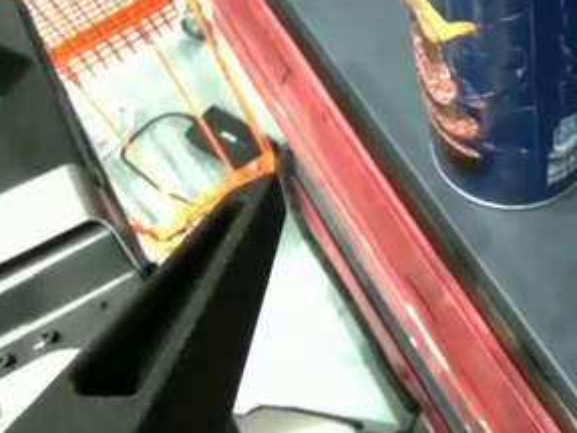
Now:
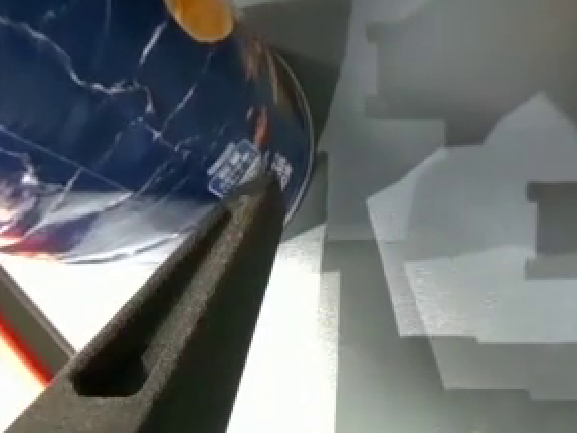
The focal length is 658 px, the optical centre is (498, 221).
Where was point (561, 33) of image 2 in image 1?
out of view
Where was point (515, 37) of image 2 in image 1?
out of view
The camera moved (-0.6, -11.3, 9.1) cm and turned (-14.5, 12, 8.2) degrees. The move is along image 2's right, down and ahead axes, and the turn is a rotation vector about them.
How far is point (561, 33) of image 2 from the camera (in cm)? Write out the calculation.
In image 1: out of view, so can't triangulate
Depth ≈ 18.5 cm
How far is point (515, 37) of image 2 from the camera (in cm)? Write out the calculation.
In image 1: out of view, so can't triangulate
Depth ≈ 18.5 cm
